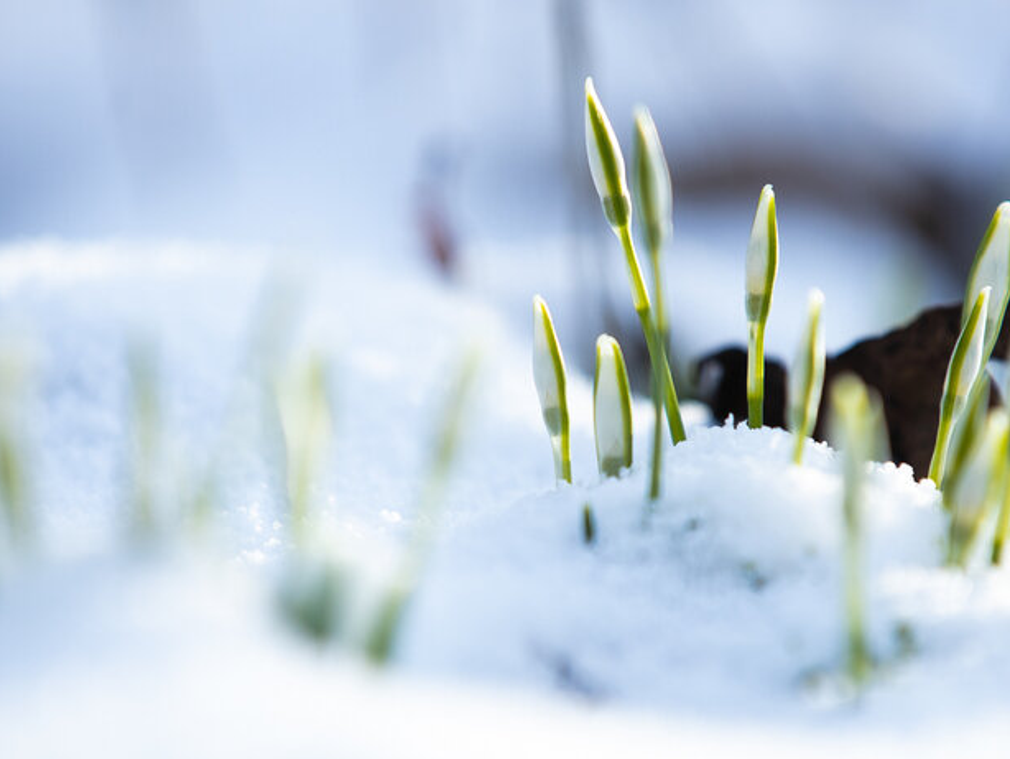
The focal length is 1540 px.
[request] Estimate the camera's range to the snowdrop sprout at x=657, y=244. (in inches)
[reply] 9.2 in or so.
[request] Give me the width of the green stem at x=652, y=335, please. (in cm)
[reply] About 0.2 cm, judging by the image.
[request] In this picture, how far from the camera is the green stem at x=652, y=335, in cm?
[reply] It's 24.4 cm away.
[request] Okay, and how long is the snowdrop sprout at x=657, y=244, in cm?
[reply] 5.8 cm.
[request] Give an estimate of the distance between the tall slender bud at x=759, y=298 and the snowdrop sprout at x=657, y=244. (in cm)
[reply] Looks like 2.1 cm.
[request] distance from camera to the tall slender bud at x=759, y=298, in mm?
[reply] Close to 244 mm.
